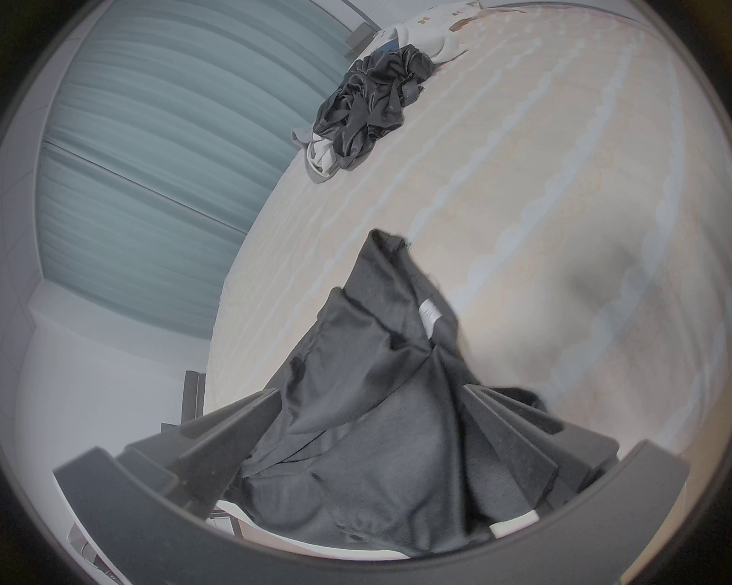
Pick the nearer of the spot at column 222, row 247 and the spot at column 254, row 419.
the spot at column 254, row 419
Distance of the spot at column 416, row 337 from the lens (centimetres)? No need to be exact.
about 13 centimeters
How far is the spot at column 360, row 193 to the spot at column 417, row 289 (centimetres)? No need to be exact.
about 18 centimeters
